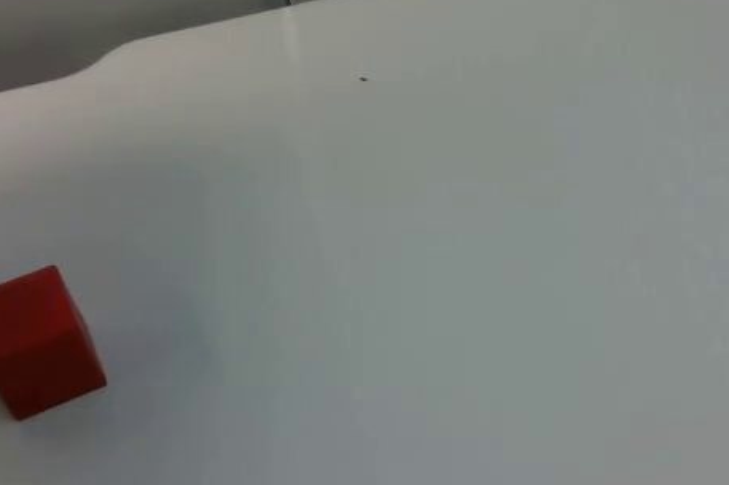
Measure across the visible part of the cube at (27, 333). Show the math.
Physical size: about 6.8 cm
Opposite edges: (7, 282), (56, 404)
Size in pixels = sqrt((56 - 7)^2 + (404 - 282)^2) = 131 px
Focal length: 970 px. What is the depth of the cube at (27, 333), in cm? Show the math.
Depth = focal length * physical size / size in pixels = 970 * 6.8 / 131 = 50.4 cm
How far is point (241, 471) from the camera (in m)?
0.477
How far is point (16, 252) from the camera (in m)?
0.596
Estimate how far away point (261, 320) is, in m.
0.542
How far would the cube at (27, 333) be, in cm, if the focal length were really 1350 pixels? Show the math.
Depth = focal length * physical size / size in pixels = 1350 * 6.8 / 131 = 70.1 cm
